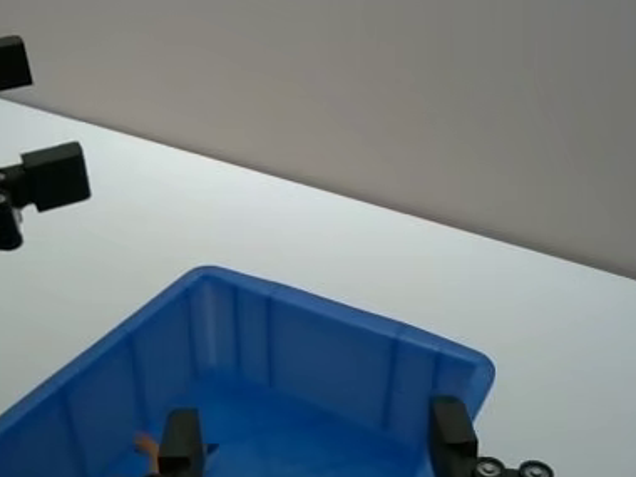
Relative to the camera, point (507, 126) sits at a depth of 516 millimetres.
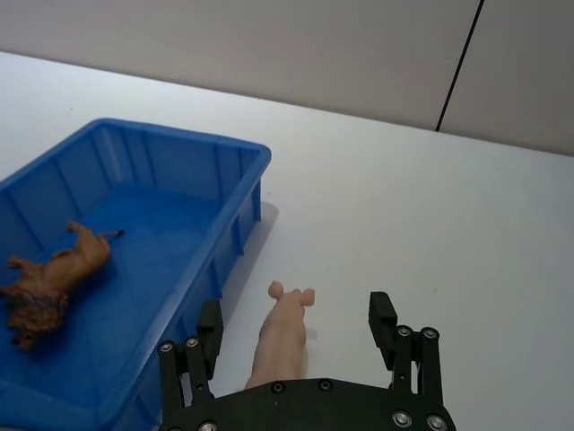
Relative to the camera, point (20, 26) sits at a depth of 603 millimetres.
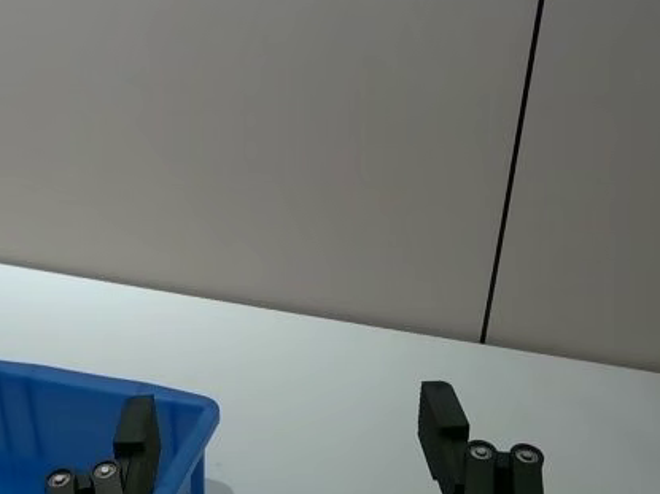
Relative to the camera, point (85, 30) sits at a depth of 555 millimetres.
